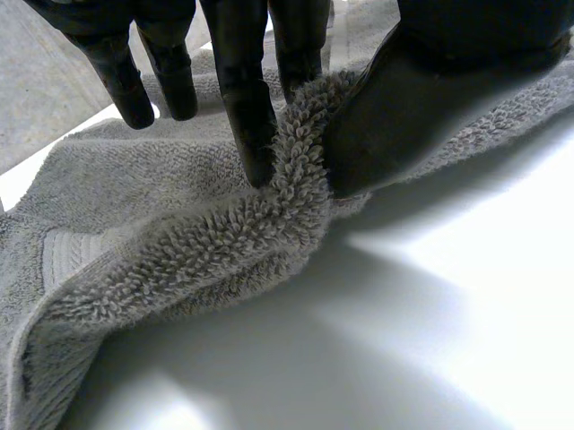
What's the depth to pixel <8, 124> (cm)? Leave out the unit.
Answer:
59.2
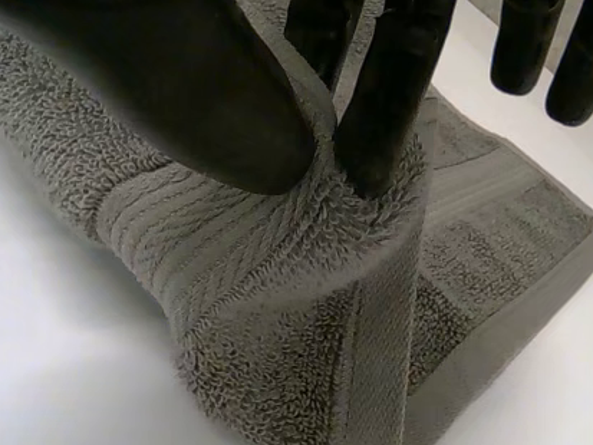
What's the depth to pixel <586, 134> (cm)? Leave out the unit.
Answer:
57.9
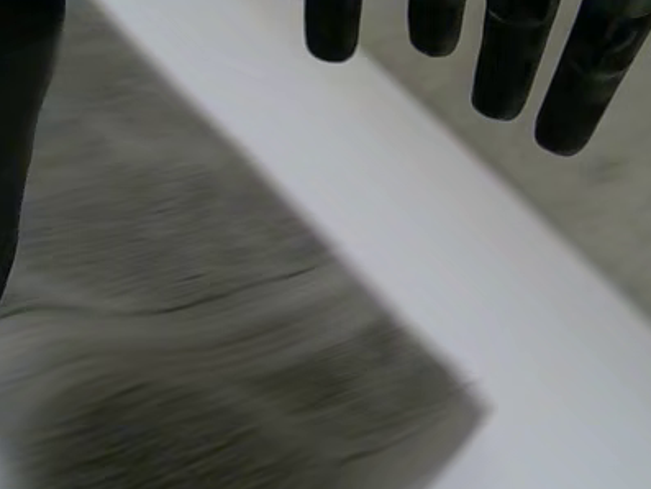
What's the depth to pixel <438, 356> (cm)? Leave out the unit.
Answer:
39.3
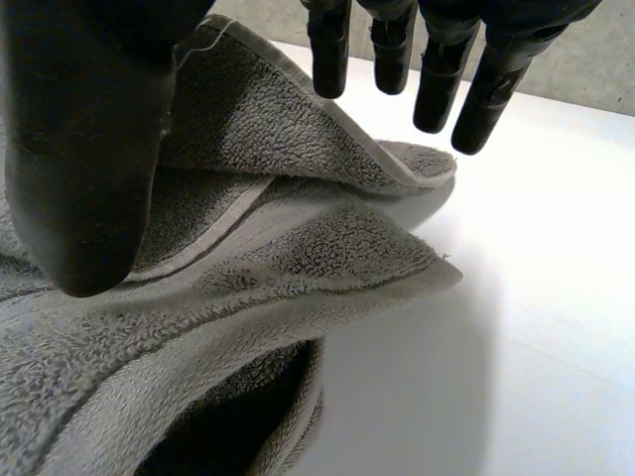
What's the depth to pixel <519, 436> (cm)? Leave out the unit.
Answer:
20.5
